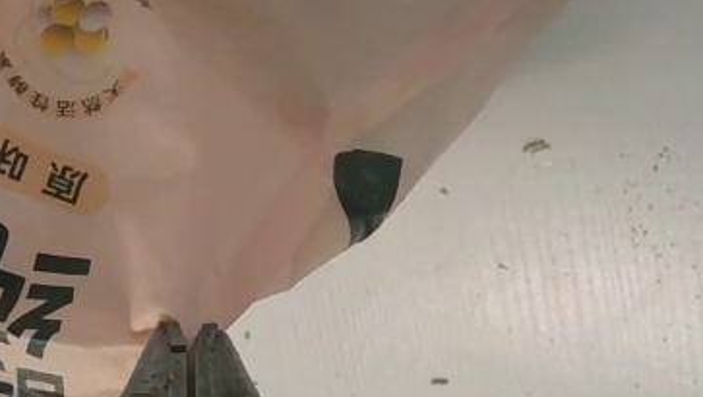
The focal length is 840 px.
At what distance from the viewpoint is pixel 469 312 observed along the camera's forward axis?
0.289m

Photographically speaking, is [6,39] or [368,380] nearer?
[6,39]

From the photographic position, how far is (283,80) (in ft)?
0.526

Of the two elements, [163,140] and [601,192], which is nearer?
[163,140]

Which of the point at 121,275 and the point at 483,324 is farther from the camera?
the point at 483,324

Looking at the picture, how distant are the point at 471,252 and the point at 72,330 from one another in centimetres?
16.2

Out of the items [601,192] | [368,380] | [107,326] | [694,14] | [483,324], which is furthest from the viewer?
[368,380]

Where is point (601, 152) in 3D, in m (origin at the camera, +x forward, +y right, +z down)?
(0.243, 0.066, -0.012)

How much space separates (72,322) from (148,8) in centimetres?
6.0

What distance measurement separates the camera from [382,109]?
17.0 cm

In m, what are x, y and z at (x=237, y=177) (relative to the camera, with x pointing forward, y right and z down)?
(0.152, -0.021, -0.004)

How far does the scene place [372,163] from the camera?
169 mm

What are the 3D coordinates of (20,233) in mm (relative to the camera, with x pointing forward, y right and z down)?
(148, -62, 6)

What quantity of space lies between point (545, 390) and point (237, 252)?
0.159m

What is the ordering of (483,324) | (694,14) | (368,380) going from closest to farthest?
(694,14)
(483,324)
(368,380)

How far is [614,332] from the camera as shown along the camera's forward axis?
0.256 m

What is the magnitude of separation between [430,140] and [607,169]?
0.082 meters

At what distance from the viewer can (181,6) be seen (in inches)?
6.11

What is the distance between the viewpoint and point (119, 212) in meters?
0.148

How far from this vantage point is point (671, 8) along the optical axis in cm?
22.1

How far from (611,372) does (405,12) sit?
14.0 cm

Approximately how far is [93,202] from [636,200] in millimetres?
153

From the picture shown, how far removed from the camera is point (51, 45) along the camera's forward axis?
0.500 feet
